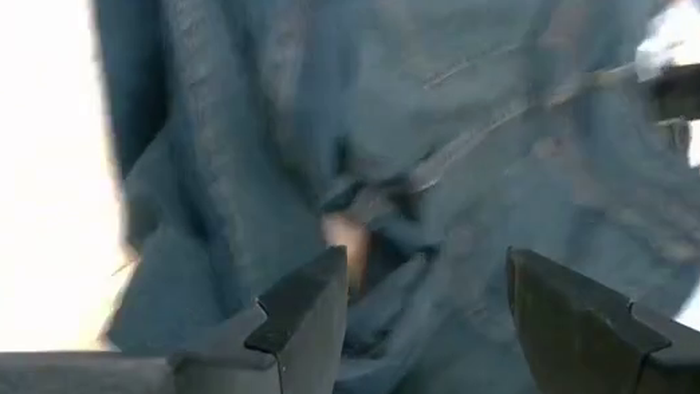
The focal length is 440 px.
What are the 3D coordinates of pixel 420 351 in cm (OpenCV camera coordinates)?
(4.6, 10.0, 28.0)

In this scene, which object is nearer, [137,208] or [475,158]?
[137,208]

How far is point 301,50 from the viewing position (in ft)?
0.665

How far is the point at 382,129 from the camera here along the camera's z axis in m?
0.252

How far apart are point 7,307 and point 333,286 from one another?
0.218 meters

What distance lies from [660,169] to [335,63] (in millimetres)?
344

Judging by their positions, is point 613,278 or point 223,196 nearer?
point 223,196

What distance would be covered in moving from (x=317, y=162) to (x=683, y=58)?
438mm

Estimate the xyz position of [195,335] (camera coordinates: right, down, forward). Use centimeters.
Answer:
(-6.5, 5.8, 18.8)

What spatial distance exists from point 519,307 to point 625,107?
376 millimetres

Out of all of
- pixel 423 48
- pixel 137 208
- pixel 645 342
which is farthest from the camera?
pixel 423 48

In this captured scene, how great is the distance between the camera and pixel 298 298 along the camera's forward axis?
0.075 meters

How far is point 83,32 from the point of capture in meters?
0.223

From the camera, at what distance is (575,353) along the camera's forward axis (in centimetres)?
6.9

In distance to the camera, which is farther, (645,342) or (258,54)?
(258,54)

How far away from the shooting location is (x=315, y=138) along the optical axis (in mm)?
220

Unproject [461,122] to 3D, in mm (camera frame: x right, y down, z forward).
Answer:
(83, -55, 314)

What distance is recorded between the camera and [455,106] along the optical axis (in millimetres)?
302

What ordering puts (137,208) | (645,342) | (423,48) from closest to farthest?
(645,342) < (137,208) < (423,48)

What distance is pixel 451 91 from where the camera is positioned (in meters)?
0.294

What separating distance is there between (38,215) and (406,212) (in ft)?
0.648

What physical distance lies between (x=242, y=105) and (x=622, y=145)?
36.9cm

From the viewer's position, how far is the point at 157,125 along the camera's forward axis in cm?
19.7
